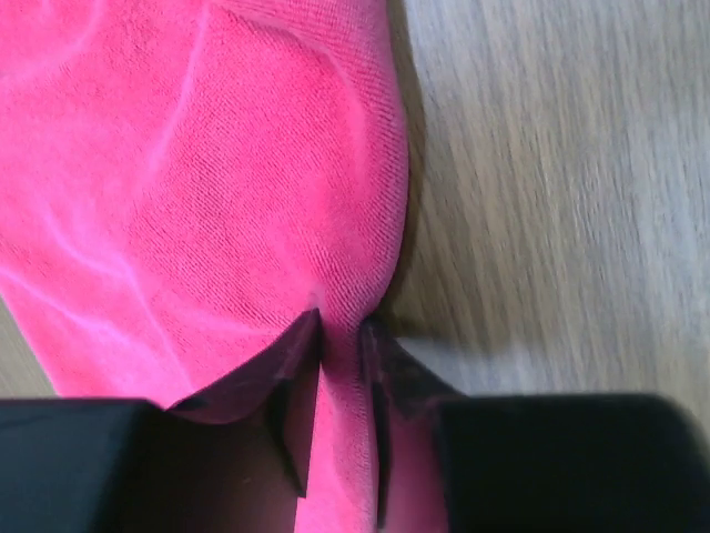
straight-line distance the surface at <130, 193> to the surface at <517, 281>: 14 centimetres
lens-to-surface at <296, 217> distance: 14 centimetres
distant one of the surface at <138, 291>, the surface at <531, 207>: the surface at <138, 291>
